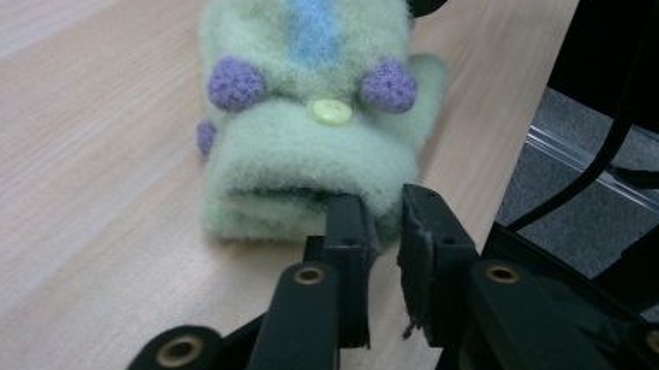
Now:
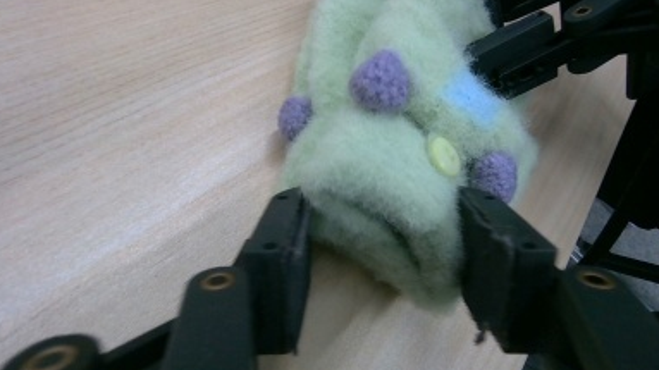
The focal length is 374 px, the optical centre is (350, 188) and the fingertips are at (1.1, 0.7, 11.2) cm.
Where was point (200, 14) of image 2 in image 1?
[118, 49]
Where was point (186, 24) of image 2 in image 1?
[107, 61]
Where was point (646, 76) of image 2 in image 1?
out of view
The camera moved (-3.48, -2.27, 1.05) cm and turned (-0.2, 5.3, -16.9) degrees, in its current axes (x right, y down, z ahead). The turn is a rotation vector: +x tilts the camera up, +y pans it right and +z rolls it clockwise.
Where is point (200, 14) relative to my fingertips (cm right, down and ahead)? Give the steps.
Same point in image 1: (118, 49)
Lens distortion: small
Corrected for the turn = (118, 49) rotated by (0.2, -5.3, 16.9) degrees = (122, -31)
Shift in x = 122 - 200 = -78 px
Pixels from centre = 122 - 350 = -228 px
Depth = (focal length * move right - pixels from centre * move ahead) / shift = (374 * (-3.48) - (-228) * 1.05) / (-78) = (-1301.52 - (-239.4)) / (-78) = -1062.12 / (-78) = 13.6 cm
Right of the camera = (x - centre x) * depth / focal length = (200 - 350) * 13.6 / 374 = -5.5 cm
Down from the camera = (y - centre y) * depth / focal length = (14 - 188) * 13.6 / 374 = -6.3 cm
From the fingertips = (right, down, depth) - fingertips = (-5.5, -6.3, 13.6) - (1.1, 0.7, 11.2) = (-6.6, -7.0, 2.4) cm
Is that point where the fingertips would close? no
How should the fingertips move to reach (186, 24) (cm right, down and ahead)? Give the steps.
Same point in image 1: (107, 61)
Lens distortion: small
Corrected for the turn = (107, 61) rotated by (0.2, -5.3, 16.9) degrees = (107, -23)
Shift in x = 107 - 186 = -79 px
Pixels from centre = 107 - 350 = -243 px
Depth = (focal length * move right - pixels from centre * move ahead) / shift = (374 * (-3.48) - (-243) * 1.05) / (-79) = (-1301.52 - (-255.15)) / (-79) = -1046.37 / (-79) = 13.2 cm
Right of the camera = (x - centre x) * depth / focal length = (186 - 350) * 13.2 / 374 = -5.8 cm
Down from the camera = (y - centre y) * depth / focal length = (24 - 188) * 13.2 / 374 = -5.8 cm
From the fingertips = (right, down, depth) - fingertips = (-5.8, -5.8, 13.2) - (1.1, 0.7, 11.2) = (-6.9, -6.5, 2.0) cm
Is that point where the fingertips would close? no
